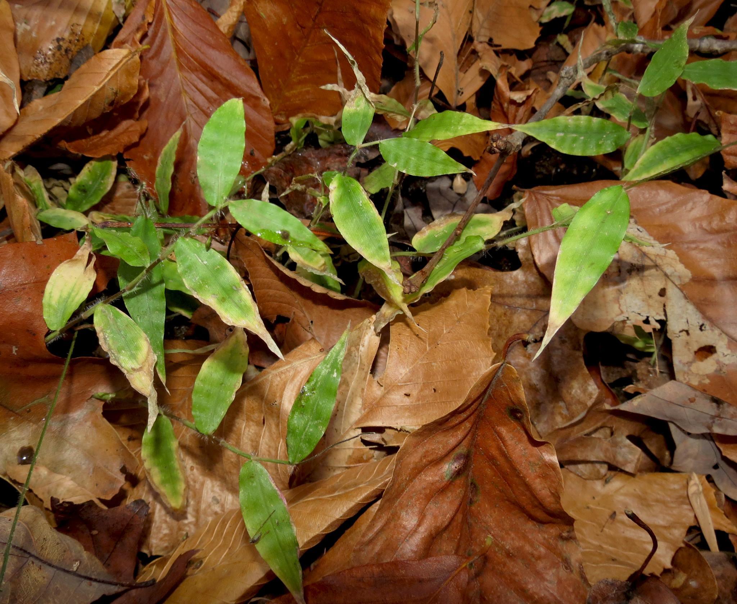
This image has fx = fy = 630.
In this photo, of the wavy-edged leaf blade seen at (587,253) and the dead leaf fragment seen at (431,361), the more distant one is the dead leaf fragment.
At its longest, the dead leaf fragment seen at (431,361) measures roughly 2 inches.
